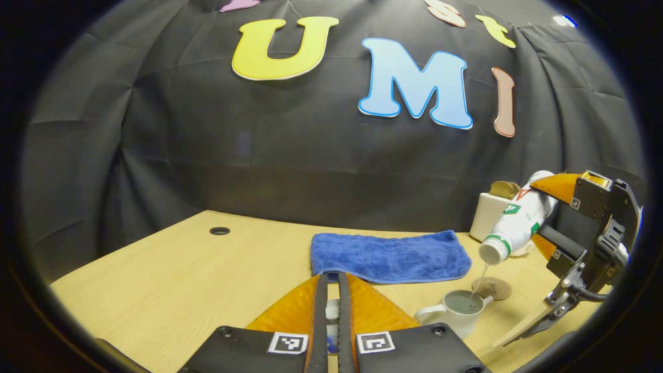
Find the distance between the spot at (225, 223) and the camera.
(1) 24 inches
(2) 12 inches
(1)
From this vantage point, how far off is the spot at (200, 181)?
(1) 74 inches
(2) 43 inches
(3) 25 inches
(3)
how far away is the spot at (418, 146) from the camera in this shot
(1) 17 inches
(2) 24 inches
(2)
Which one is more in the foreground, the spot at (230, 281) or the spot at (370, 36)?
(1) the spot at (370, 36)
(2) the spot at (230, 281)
(2)
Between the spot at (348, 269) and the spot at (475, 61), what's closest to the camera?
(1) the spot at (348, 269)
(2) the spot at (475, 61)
(1)
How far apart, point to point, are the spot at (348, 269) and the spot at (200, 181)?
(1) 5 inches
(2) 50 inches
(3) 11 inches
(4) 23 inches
(4)
